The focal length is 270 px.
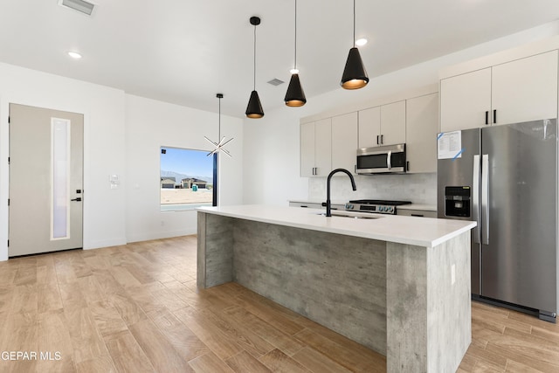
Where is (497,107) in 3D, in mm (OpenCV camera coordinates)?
(2171, -783, 2678)

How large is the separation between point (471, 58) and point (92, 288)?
5.34 metres

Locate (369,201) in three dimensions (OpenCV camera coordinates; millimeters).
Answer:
(1366, 227, 4102)

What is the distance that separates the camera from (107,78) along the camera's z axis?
4562mm

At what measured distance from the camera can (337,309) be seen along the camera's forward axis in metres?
2.12

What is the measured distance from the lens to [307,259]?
7.78 feet

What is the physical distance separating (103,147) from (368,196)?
4849 millimetres

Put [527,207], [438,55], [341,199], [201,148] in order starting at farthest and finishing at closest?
[201,148]
[341,199]
[438,55]
[527,207]

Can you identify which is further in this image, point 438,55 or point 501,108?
point 438,55

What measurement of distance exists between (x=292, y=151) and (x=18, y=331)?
4.82 meters

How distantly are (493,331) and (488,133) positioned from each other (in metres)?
1.79

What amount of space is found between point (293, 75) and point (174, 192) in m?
4.97

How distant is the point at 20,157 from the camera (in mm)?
4211

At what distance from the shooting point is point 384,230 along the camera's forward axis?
1565mm

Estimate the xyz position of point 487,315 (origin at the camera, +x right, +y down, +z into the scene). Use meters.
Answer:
(1.89, 1.17, 2.44)

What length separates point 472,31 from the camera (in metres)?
3.10

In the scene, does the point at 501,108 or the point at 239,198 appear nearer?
the point at 501,108

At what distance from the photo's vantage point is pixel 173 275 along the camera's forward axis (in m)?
3.47

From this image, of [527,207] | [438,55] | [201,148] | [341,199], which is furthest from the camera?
[201,148]

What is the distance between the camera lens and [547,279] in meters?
2.36

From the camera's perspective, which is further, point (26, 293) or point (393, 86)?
point (393, 86)

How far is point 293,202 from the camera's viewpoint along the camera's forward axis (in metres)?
5.12

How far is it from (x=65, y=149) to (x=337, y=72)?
15.6 feet
